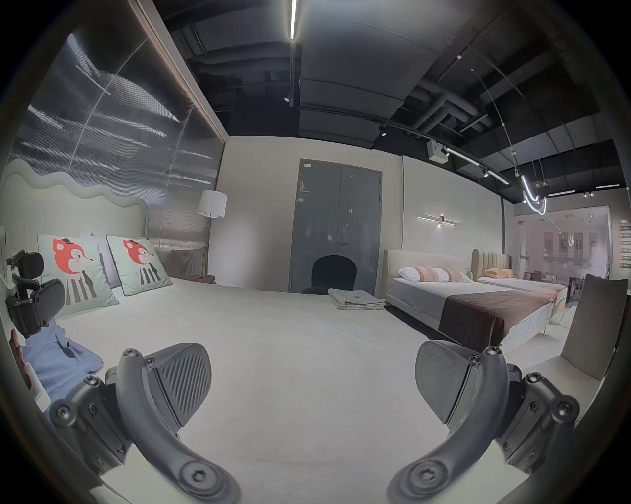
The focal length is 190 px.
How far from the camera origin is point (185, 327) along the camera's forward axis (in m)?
0.542

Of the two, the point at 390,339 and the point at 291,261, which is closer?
the point at 390,339

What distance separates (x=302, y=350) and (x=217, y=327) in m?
0.338

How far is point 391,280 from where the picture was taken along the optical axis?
2.753 meters

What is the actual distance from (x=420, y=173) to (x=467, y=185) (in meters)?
1.473

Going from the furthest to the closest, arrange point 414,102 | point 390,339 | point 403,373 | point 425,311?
point 414,102
point 425,311
point 390,339
point 403,373

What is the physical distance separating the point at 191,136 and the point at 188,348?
105.60 inches

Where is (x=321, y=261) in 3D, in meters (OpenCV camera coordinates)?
(0.071, 0.097, 2.104)

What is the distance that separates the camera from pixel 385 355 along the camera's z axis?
523 mm

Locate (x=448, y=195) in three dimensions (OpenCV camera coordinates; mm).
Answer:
(2744, -1204, 3123)

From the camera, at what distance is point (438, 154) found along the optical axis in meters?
2.920

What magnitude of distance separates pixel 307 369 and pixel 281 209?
8.703ft

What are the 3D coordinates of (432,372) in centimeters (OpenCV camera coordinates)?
(11.7, 12.0, 13.8)

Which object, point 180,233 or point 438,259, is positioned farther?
point 438,259

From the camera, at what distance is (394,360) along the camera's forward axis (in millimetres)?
492

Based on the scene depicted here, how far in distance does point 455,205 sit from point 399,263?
199.0 cm

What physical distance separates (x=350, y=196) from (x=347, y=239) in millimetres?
707

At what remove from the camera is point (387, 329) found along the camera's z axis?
2.451 ft

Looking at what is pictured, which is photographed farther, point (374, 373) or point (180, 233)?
point (180, 233)

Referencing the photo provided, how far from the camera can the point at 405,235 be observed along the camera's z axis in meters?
3.042

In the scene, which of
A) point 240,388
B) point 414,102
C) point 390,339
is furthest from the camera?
point 414,102

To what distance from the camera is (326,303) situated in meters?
1.127

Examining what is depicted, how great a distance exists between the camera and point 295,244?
288.9 centimetres
